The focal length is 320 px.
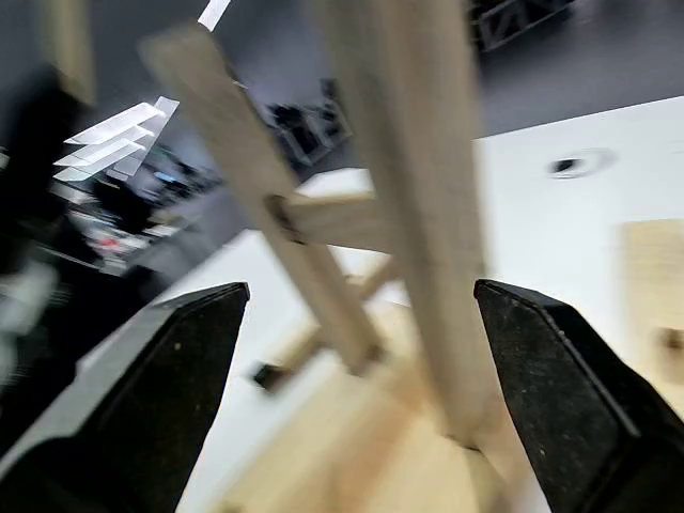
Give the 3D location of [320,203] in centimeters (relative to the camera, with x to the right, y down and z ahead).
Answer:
(-1.6, -3.7, 17.2)

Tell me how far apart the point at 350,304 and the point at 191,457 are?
0.17 metres

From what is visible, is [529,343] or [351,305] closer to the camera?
[529,343]

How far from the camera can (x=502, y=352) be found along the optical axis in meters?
0.08

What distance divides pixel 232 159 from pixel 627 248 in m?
0.26

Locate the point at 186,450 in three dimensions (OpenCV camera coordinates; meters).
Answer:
(-0.034, 0.037, 0.068)

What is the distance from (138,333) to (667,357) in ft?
0.69

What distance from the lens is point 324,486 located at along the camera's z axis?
0.630 ft

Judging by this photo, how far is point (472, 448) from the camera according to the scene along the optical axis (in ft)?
0.53

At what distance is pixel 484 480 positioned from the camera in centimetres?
14.9

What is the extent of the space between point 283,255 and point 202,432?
0.15 meters

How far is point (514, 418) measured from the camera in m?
0.08

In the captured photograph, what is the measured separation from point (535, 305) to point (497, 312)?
1.8 centimetres

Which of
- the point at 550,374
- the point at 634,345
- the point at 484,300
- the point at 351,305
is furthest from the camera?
the point at 351,305

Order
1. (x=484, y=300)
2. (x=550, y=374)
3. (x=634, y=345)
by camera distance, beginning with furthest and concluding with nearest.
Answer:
(x=634, y=345), (x=484, y=300), (x=550, y=374)

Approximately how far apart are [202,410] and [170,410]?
0.038 feet

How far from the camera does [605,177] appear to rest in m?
0.28

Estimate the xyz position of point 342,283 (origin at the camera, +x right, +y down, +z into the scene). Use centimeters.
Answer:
(-0.5, 0.8, 23.0)

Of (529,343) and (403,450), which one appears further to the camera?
(403,450)

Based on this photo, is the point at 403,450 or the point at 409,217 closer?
the point at 409,217

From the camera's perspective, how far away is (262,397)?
305 millimetres

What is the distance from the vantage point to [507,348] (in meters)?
0.08

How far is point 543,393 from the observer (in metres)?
0.07
